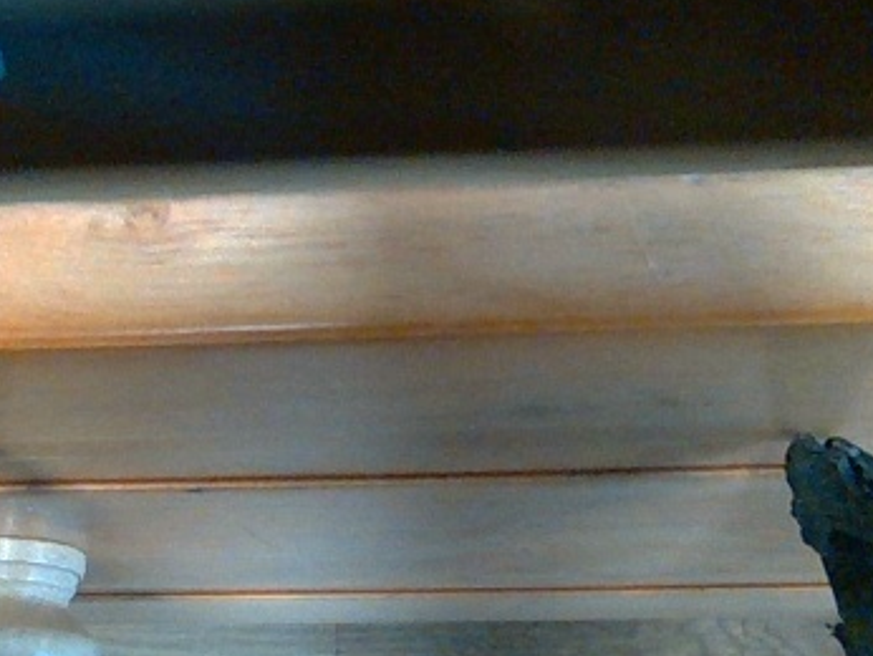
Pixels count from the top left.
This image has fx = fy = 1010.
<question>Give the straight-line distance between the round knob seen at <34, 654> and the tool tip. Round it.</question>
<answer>5 cm</answer>
